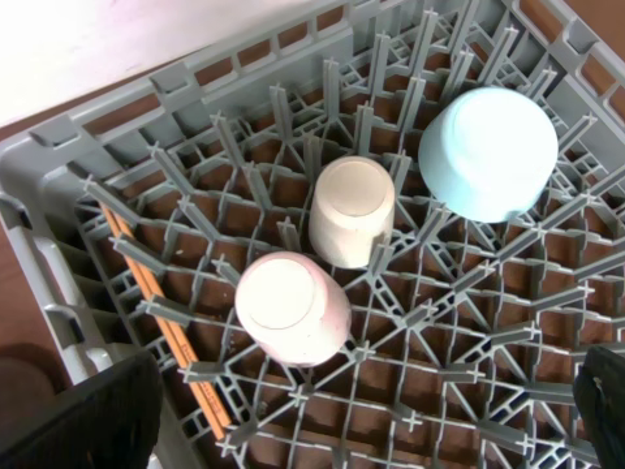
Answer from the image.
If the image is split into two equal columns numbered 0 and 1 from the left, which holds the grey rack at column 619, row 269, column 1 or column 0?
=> column 1
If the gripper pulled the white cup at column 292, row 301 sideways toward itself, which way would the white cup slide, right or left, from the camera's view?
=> right
